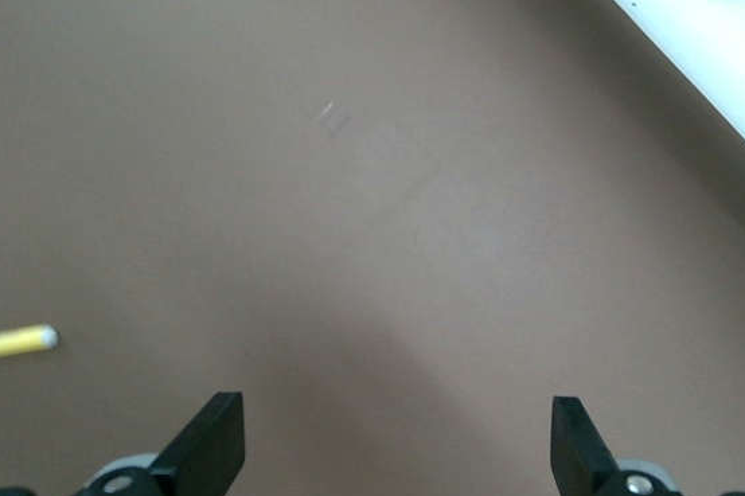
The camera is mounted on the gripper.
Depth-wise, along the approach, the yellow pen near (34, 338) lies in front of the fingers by 26.1 centimetres.
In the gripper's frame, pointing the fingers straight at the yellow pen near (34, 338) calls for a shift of 32.2 centimetres left and 6.9 centimetres down.
